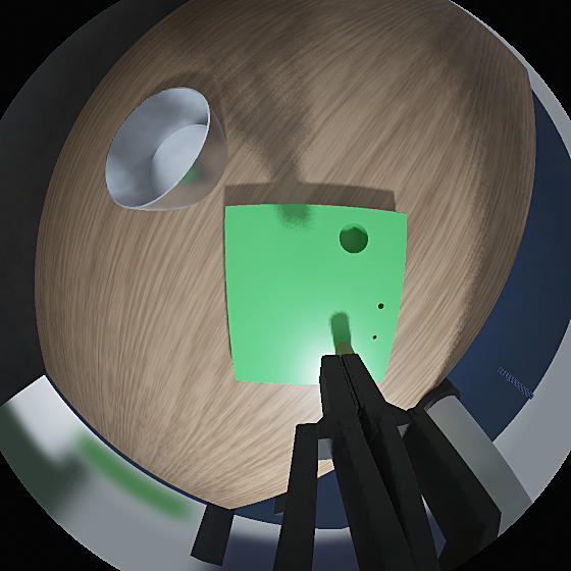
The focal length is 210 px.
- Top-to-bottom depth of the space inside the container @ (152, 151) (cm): 7
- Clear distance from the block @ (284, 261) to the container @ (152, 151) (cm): 3
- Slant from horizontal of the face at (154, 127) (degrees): 83
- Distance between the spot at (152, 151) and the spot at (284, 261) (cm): 21
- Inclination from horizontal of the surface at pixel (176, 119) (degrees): 81
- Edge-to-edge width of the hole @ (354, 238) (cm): 3
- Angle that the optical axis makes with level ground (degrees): 77
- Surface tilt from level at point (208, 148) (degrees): 89
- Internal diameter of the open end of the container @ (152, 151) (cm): 12
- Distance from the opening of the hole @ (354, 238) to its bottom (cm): 2
